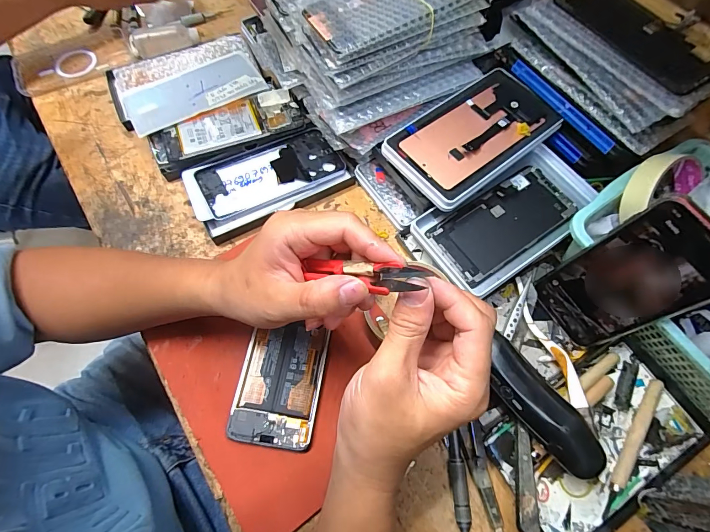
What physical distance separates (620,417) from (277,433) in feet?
1.012

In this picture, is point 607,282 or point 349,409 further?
point 607,282

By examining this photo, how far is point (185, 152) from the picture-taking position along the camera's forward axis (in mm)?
422

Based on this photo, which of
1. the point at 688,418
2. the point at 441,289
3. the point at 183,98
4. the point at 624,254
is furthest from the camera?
the point at 183,98

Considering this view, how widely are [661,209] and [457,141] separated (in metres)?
0.182

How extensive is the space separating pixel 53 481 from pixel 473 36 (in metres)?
0.568

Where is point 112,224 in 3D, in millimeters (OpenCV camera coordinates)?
(-269, -46, 406)

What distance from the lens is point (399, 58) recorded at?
36.6cm

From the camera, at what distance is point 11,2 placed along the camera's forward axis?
1.386 ft

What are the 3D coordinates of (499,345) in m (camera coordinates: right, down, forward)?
(0.125, 0.069, 0.317)

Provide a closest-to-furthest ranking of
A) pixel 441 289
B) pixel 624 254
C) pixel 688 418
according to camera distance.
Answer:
pixel 441 289, pixel 624 254, pixel 688 418

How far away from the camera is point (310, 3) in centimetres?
35.1

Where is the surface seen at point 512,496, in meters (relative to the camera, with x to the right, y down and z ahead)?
(0.133, 0.195, 0.309)

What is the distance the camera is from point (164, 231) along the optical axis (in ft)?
1.331

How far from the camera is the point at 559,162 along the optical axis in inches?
15.85

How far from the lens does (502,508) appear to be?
0.997ft

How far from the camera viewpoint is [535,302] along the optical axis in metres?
0.368

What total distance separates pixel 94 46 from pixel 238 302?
520mm

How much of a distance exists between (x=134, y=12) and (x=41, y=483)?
60.7 centimetres

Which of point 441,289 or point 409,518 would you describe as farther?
point 409,518

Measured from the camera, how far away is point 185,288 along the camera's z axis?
0.923 ft

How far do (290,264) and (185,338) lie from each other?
18.1 centimetres
